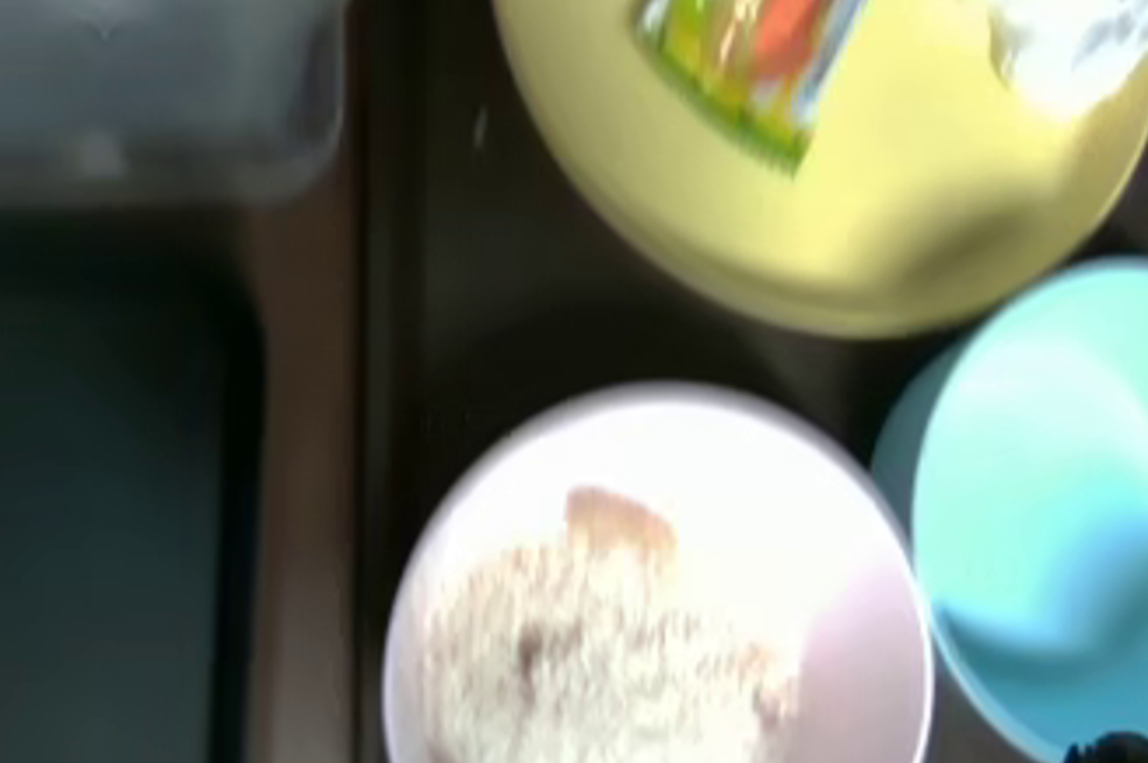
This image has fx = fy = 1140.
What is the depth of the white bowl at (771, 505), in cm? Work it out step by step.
True size ≈ 12.0 cm
Edges: (383, 684), (932, 684)
Apparent size = 932 − 383 = 549 px
Depth = focal length × true size / apparent size = 1140 × 12.0 / 549 = 24.9 cm
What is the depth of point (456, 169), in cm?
28.5
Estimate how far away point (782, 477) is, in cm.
26.2
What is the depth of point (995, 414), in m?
0.305
